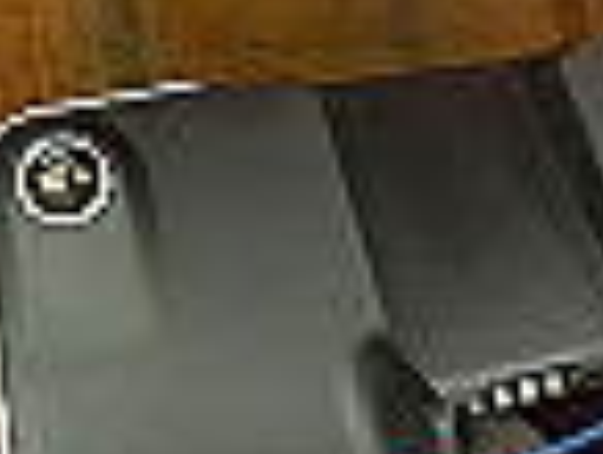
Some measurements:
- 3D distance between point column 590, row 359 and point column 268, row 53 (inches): 18.4
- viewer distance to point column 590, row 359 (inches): 19.8
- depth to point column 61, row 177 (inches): 17.1
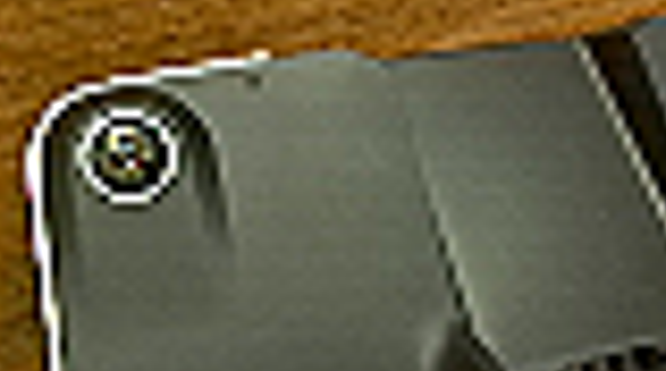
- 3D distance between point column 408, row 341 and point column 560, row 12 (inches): 22.5
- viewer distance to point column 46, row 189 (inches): 17.1
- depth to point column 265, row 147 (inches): 18.3
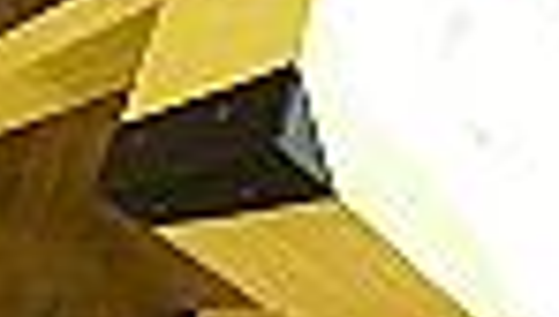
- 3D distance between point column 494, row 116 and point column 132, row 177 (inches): 13.4
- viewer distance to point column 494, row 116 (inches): 23.9
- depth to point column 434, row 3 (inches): 22.0
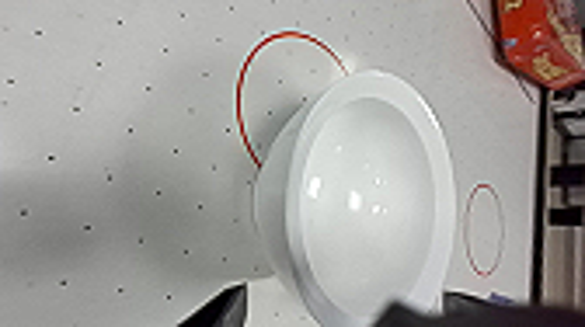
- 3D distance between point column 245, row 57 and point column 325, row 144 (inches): 3.1
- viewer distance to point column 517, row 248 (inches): 19.6
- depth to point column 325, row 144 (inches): 8.4
